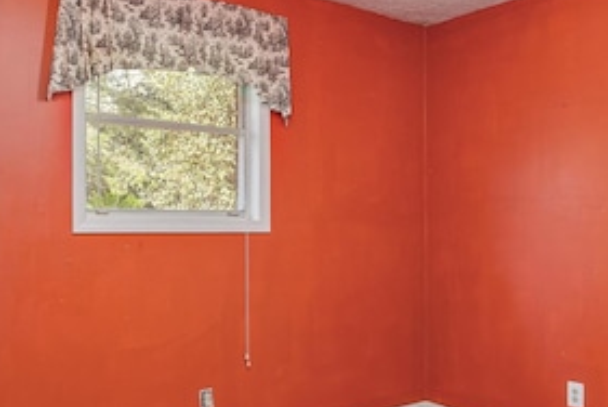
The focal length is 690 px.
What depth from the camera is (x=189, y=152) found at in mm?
3412

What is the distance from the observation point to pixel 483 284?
153 inches

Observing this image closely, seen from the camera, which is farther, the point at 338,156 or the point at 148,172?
the point at 338,156

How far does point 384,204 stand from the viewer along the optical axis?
4.08 meters

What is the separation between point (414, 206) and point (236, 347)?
1.45 metres

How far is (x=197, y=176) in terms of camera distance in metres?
3.43

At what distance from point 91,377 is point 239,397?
764 mm

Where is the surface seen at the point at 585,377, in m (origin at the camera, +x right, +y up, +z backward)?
(1.39, -0.86, -3.31)

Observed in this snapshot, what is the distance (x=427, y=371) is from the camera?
4243 mm

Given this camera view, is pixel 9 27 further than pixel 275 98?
No

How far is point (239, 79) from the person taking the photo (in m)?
3.44

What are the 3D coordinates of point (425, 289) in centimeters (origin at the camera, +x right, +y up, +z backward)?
(76, -54, -426)

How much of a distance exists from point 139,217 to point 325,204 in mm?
1075

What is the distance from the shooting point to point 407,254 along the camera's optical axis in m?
4.18

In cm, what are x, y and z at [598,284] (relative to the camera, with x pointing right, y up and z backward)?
(143, -40, -328)

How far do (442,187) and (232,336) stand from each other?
62.4 inches

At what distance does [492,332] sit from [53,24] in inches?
106

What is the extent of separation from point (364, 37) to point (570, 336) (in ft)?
6.54

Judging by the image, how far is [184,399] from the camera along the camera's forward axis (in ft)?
10.8

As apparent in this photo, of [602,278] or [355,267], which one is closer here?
[602,278]

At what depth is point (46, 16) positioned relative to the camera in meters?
2.96
